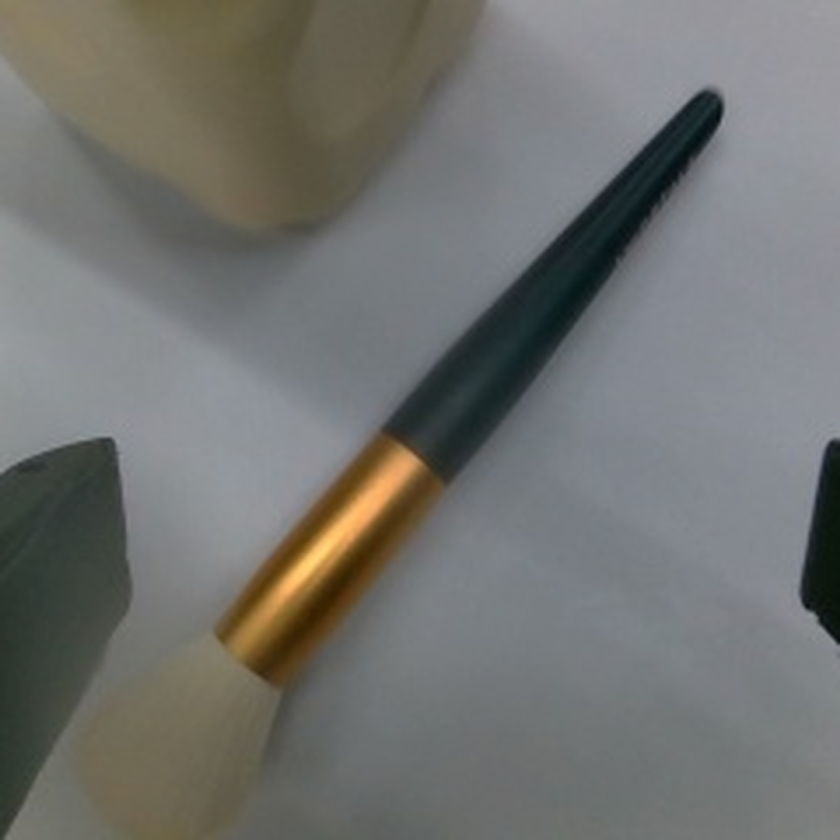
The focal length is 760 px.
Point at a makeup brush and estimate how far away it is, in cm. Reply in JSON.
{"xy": [173, 736], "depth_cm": 11.9}
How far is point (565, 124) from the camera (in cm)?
16.5
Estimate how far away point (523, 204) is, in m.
0.162
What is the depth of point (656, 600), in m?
0.147
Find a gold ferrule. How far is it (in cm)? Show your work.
Position in the image: (320, 572)
Edge pixels: (246, 660), (416, 456)
Span in the image = sqrt((416 - 246)^2 + (660 - 456)^2) = 266 px
Real span ≈ 4.5 cm
Depth = focal length * real span / span in the image = 760 * 4.5 / 266 = 12.9 cm
